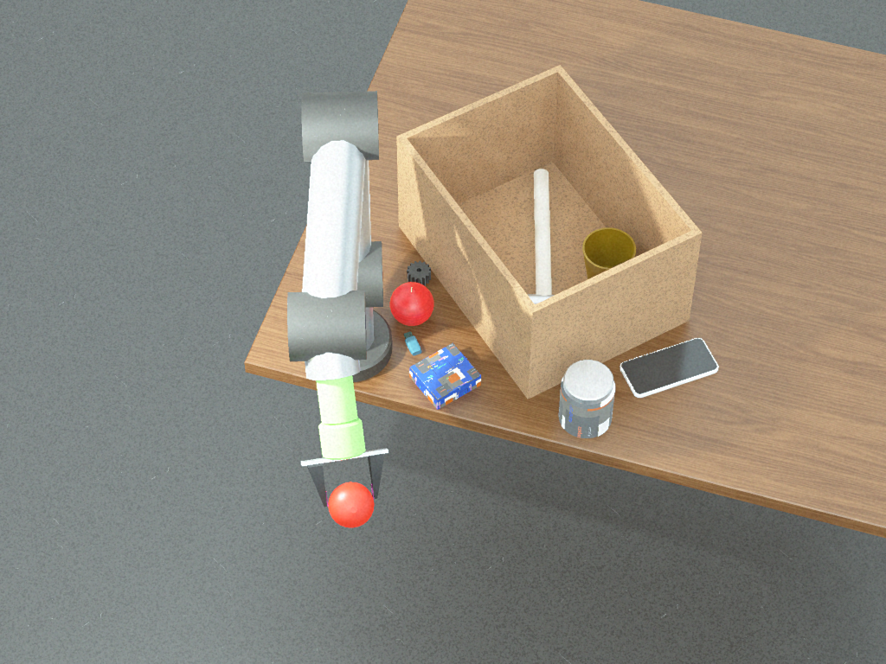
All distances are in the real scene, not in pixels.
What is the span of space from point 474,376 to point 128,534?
3.006 ft

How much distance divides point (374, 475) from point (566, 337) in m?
0.388

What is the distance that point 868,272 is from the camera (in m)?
3.665

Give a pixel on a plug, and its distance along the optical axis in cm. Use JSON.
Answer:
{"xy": [412, 343], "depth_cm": 356.6}

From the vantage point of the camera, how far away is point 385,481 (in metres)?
4.186

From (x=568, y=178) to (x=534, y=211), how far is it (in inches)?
3.43

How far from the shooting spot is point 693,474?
343.3 centimetres

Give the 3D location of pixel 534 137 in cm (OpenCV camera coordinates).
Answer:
(14.9, -31.7, 372.3)

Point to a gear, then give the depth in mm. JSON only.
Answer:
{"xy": [419, 272], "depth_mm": 3638}

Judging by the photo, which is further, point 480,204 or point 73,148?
point 73,148

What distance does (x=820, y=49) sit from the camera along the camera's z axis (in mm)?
3959

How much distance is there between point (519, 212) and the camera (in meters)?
3.735

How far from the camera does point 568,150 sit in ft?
12.216

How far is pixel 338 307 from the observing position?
125.72 inches

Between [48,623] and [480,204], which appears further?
[48,623]

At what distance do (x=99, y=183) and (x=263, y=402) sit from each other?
0.646m

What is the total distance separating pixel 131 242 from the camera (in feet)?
14.834

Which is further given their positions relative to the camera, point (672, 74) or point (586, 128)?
point (672, 74)

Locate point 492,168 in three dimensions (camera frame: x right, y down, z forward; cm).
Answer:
(8.1, -26.8, 372.3)
